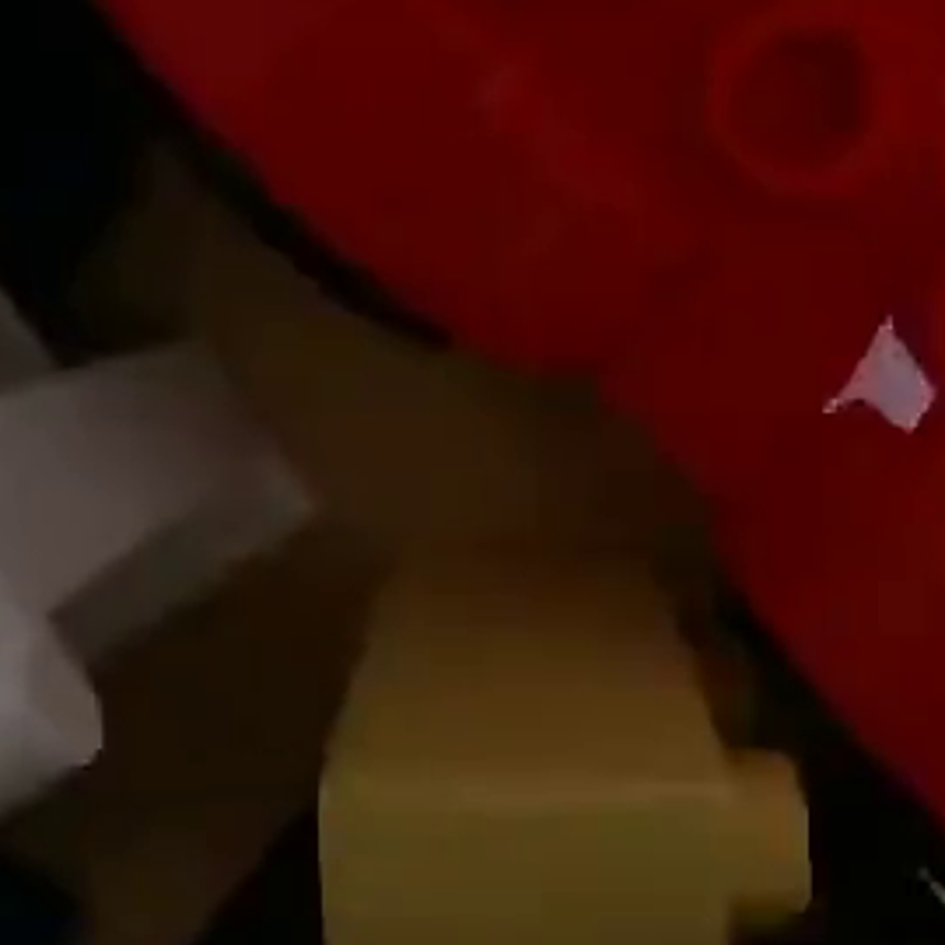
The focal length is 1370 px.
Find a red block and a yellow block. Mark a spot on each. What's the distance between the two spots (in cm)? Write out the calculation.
Red block: pixel (582, 124), depth ≈ 6.4 cm
Yellow block: pixel (554, 901), depth ≈ 6.7 cm
Difference across the image ≈ 3.8 cm
Depth difference = 6.7 - 6.4 = 0.3 cm
Straight-line distance = sqrt(difference across the image^2 + depth difference^2) = sqrt(3.8^2 + 0.3^2) = 3.8 cm
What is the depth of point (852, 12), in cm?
6.2
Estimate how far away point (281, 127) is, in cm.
6.3
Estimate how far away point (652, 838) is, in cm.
6.7
